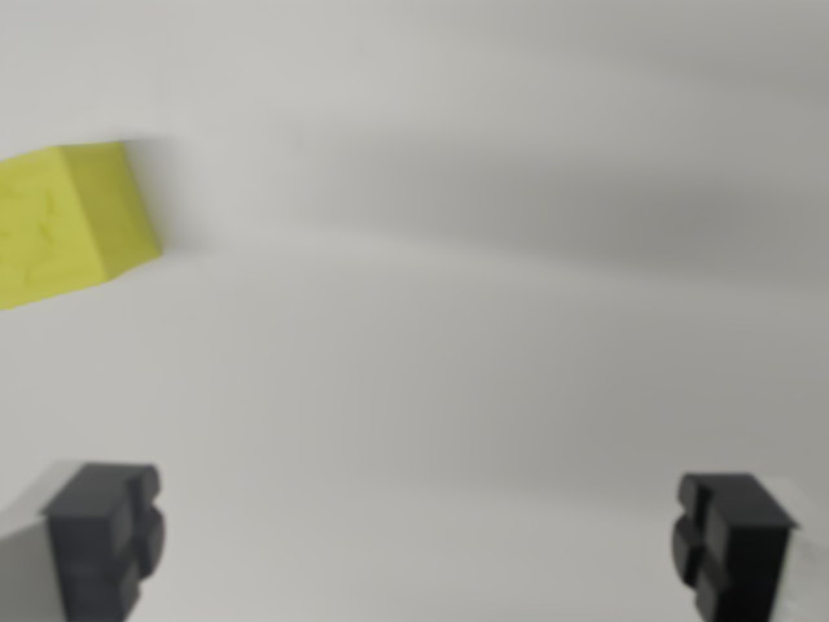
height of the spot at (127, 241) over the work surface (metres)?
It's 0.026 m up.
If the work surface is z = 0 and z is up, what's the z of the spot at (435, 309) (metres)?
It's 0.000 m up.
